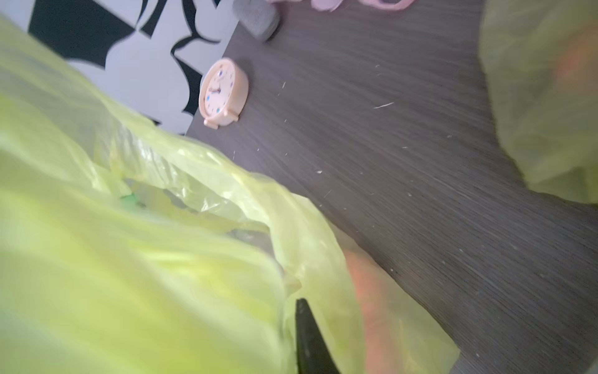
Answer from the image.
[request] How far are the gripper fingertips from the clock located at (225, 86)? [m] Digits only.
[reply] 0.44
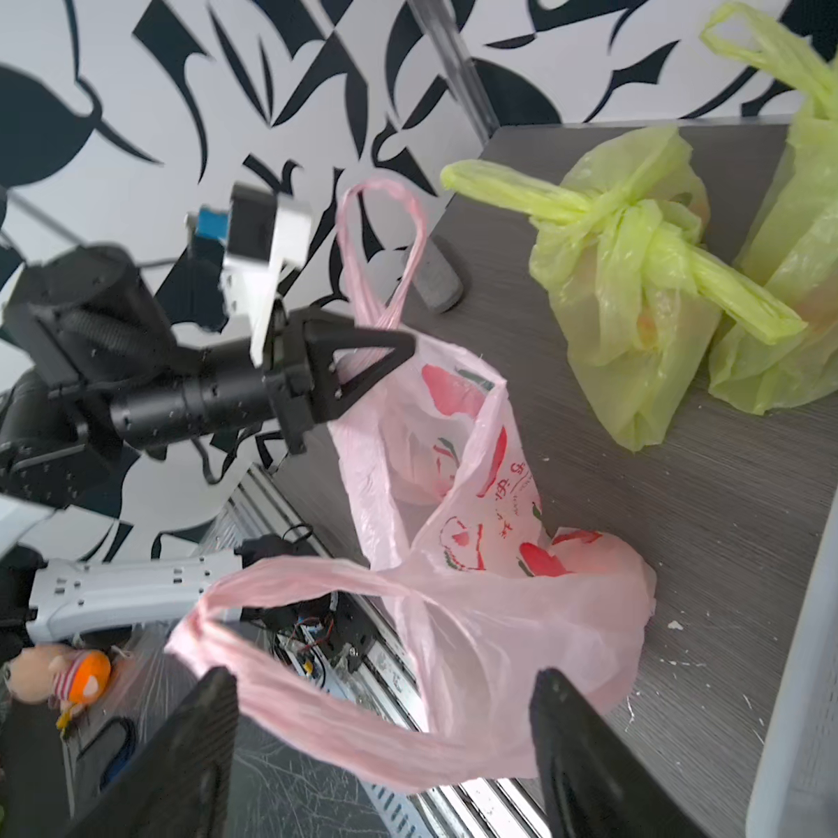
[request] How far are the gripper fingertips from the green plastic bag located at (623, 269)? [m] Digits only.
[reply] 0.37
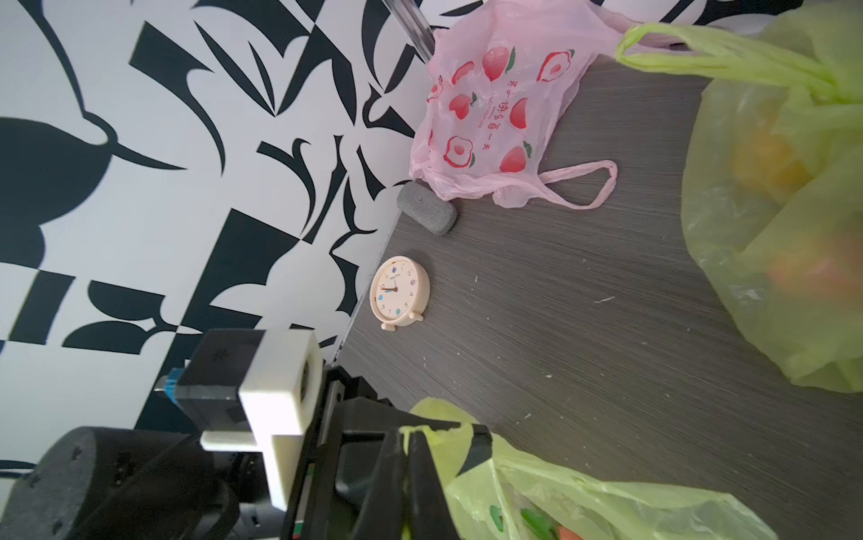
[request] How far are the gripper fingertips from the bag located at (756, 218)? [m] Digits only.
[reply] 0.37
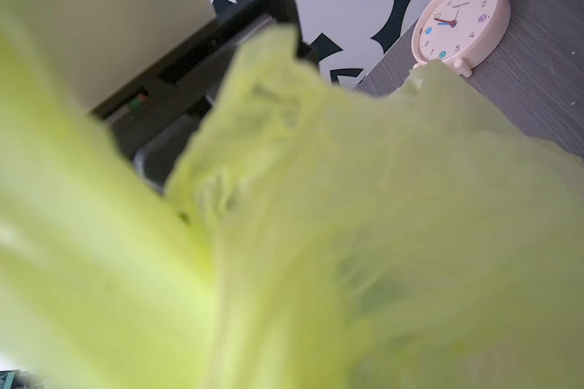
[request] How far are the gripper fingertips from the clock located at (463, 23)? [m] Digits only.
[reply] 0.44
